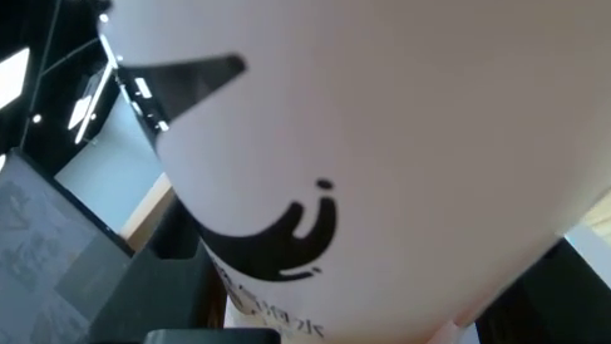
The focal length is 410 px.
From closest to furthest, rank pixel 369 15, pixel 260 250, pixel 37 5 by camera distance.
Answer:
pixel 369 15, pixel 260 250, pixel 37 5

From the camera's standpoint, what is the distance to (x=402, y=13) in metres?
0.04

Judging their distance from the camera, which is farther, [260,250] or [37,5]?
[37,5]

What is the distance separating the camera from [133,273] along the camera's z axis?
0.08m

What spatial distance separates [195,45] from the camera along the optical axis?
0.05 metres

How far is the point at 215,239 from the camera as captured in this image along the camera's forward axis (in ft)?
0.22

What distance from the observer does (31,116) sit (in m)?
3.32

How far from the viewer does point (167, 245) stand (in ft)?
0.28

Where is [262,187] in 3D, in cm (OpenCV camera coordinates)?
(-0.6, 0.2, 5.4)

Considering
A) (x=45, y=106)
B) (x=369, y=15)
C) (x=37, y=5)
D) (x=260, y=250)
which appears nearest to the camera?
(x=369, y=15)

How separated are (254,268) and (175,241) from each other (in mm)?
28

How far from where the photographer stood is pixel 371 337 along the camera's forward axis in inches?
2.88

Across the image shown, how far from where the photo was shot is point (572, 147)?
0.159 ft

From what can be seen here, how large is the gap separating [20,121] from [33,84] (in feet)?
1.09

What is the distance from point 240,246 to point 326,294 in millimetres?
16

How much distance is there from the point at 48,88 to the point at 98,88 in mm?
411

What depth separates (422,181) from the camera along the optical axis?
0.165 ft

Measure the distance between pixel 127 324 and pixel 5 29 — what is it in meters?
3.41

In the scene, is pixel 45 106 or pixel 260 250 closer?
pixel 260 250

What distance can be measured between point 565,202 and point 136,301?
70 millimetres

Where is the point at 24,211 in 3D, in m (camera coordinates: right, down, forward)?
(-0.442, 0.062, 0.653)

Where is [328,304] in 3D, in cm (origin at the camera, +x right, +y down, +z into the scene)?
(0.4, 2.1, 6.8)

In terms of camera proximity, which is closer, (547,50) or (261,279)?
(547,50)
